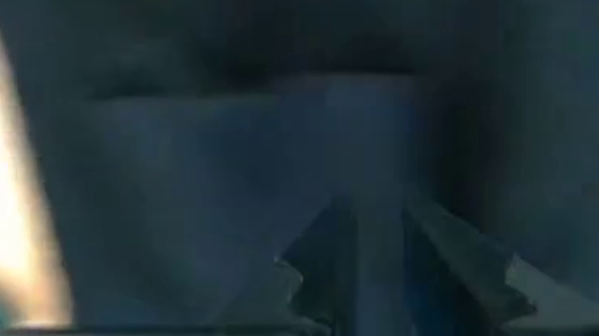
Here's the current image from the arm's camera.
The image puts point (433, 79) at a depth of 15.4cm.
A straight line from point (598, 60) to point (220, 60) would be 11.3cm long.
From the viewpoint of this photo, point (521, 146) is 15.6cm away.
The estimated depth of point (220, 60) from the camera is 15.8cm.
